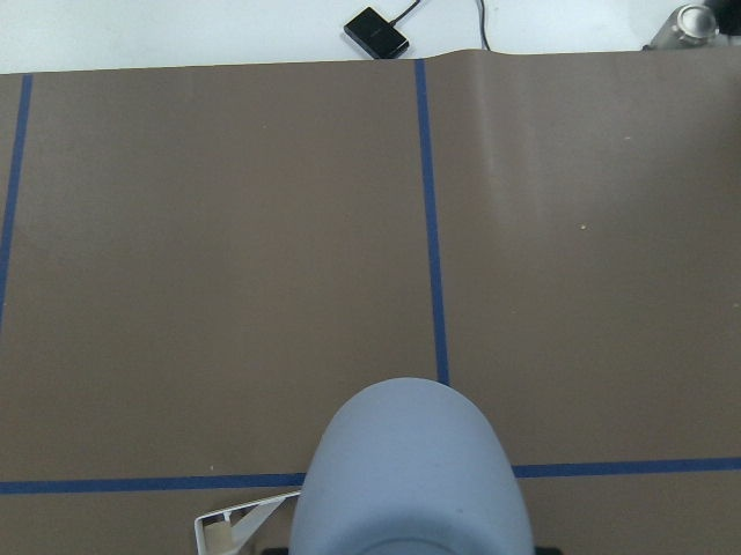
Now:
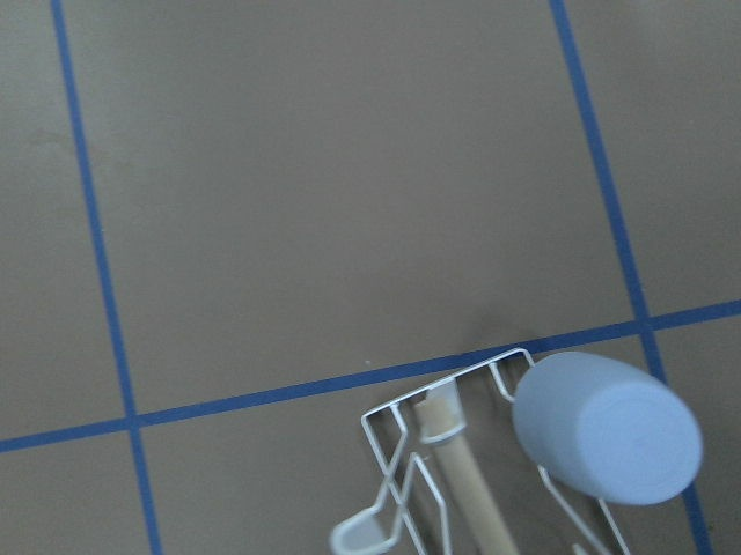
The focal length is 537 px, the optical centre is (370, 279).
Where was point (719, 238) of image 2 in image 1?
[482, 408]
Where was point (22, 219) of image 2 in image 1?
out of view
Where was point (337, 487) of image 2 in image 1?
out of view
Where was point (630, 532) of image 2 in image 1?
out of view
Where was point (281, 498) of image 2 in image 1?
out of view
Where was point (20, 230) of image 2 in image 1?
out of view
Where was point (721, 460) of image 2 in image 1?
out of view
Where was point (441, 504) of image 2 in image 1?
out of view
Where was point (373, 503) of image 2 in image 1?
out of view
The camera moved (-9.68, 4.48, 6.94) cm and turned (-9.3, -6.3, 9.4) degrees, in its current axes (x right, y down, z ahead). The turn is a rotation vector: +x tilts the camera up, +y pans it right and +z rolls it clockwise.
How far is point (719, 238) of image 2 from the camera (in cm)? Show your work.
Same point in image 1: (482, 408)
Lens distortion: small
With the camera's turn undone = (482, 408) rotated by (9.3, 6.3, -9.4) degrees = (555, 297)
Disparity in x = 555 - 719 = -164 px
Pixels from centre = 555 - 370 = 185 px
Depth = (focal length * move right - pixels from centre * move ahead) / disparity = (537 * (-9.68) - 185 * 6.94) / (-164) = (-5198.16 - 1283.9) / (-164) = -6482.06 / (-164) = 39.5 cm
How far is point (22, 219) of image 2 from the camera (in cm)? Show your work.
Same point in image 1: out of view, so can't triangulate
Estimated depth ≈ 47.7 cm
